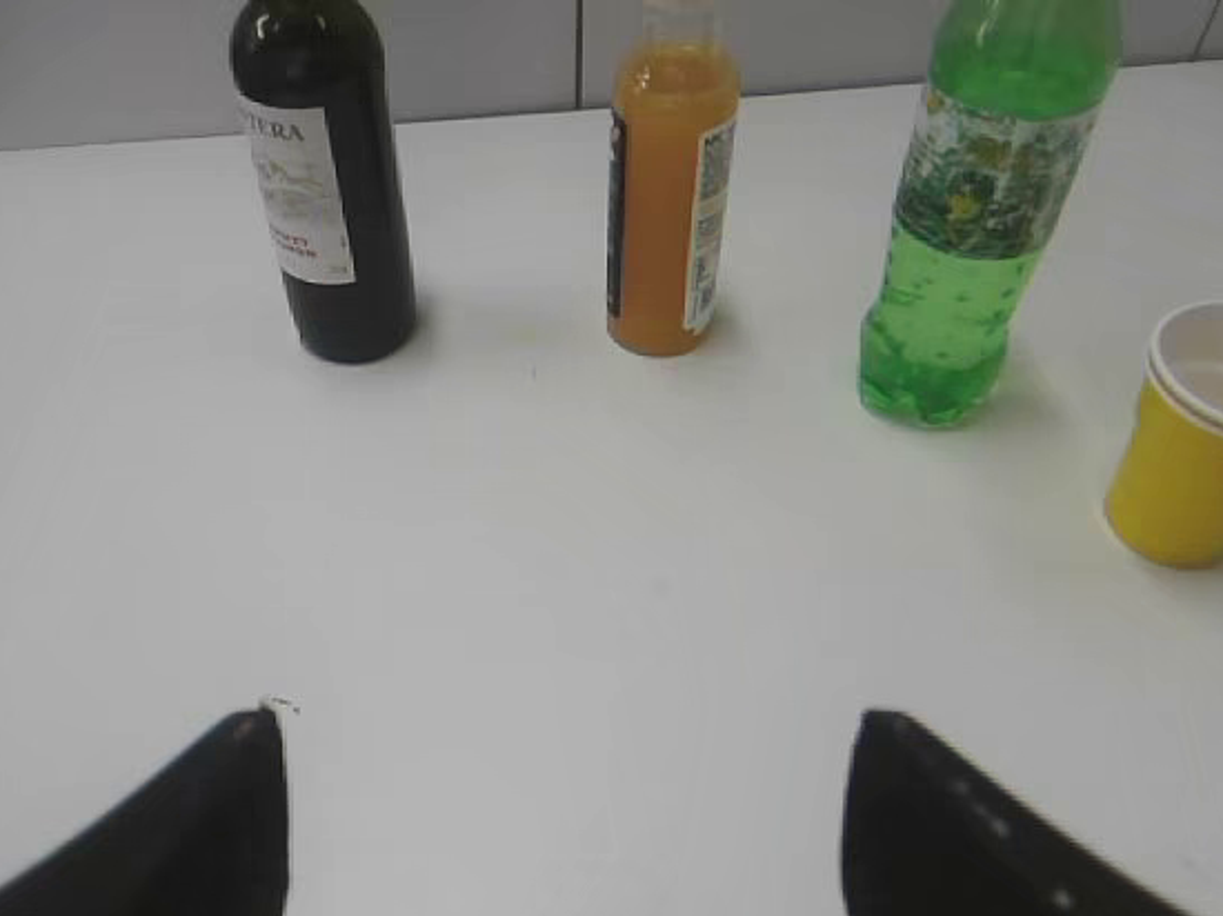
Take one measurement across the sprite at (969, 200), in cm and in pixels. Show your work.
Physical span: about 5.6 cm
Edges: (899, 183), (1057, 223)
Span in pixels = sqrt((1057 - 899)^2 + (223 - 183)^2) = 163 px
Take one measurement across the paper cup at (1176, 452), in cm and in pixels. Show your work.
Physical span: about 9.6 cm
Edges: (1176, 310), (1176, 568)
Span in pixels = 568 - 310 = 258 px
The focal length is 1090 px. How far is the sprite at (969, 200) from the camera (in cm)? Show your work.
Depth = focal length * physical span / span in pixels = 1090 * 5.6 / 163 = 37.4 cm
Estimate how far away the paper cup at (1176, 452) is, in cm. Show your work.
Depth = focal length * physical span / span in pixels = 1090 * 9.6 / 258 = 40.6 cm
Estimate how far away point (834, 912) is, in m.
0.33
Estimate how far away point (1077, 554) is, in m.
0.42
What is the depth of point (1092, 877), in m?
0.09
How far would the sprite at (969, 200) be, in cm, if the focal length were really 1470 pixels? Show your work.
Depth = focal length * physical span / span in pixels = 1470 * 5.6 / 163 = 50.5 cm
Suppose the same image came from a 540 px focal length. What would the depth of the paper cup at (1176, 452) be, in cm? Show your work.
Depth = focal length * physical span / span in pixels = 540 * 9.6 / 258 = 20.1 cm
